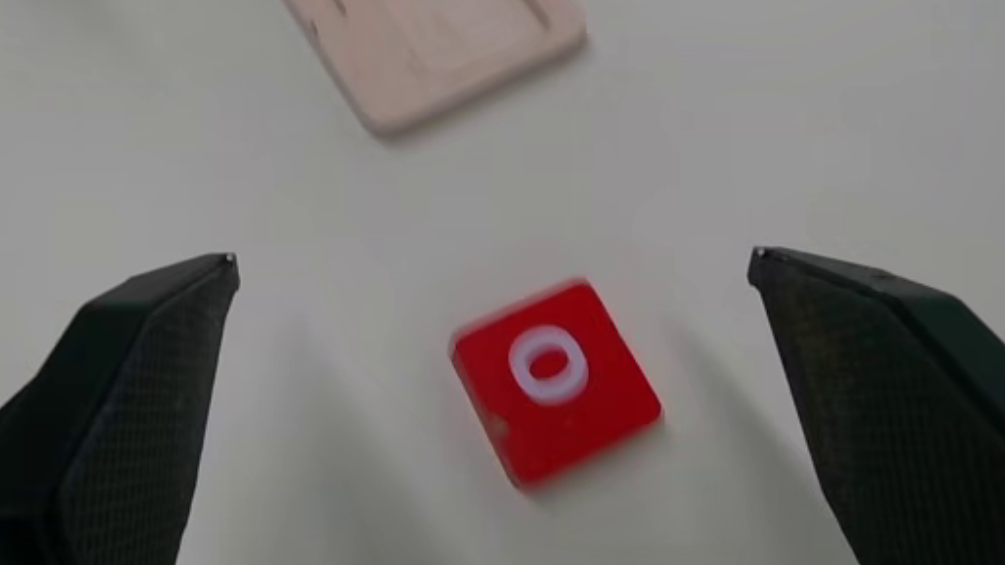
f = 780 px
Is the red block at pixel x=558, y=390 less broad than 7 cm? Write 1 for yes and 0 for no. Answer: 1
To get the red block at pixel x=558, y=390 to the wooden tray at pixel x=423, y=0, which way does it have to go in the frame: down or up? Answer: Up
